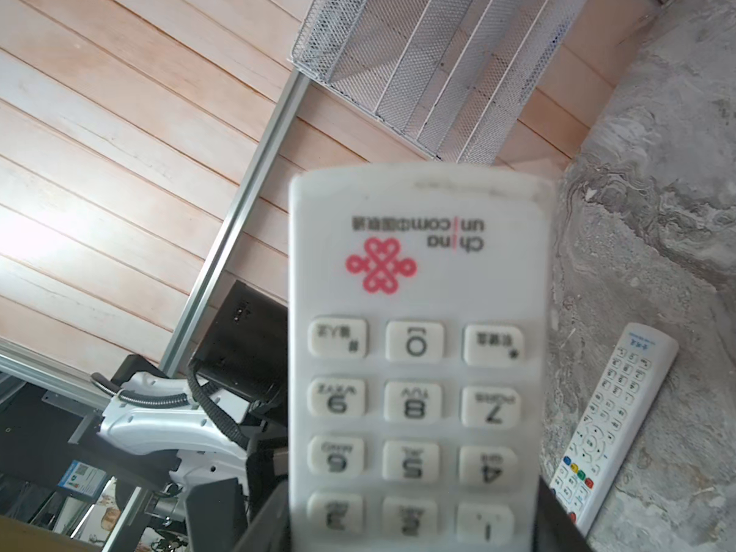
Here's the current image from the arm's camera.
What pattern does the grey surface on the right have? Swirling marble-like veins
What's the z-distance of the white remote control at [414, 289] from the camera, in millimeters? 74
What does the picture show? A white China Unicom remote is held upside down close to the camera, with another white remote on a grey marbled surface, a wire mesh basket, wooden planks and some robotic equipment behind it.
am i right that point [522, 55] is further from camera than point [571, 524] Yes
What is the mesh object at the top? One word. Basket
